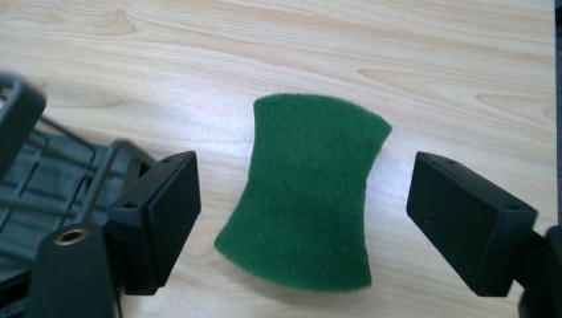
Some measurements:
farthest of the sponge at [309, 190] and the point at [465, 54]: point at [465, 54]
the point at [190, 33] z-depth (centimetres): 21.8
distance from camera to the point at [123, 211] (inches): 2.5
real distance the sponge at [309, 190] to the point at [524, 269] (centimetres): 8.9
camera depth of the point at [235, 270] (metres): 0.160
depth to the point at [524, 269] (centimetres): 6.4
